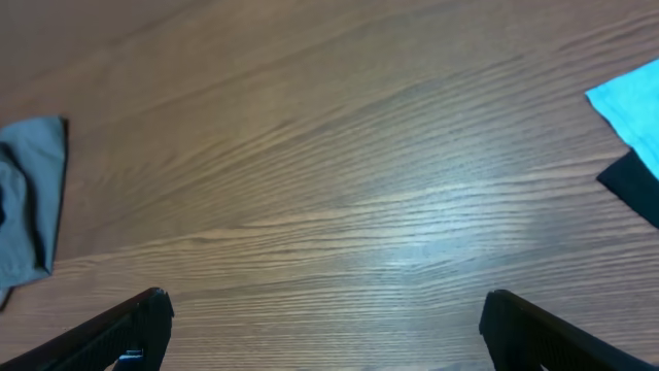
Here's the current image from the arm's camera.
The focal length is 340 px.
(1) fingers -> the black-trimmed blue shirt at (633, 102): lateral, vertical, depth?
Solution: right by 27.1 cm, up by 1.4 cm and forward by 22.7 cm
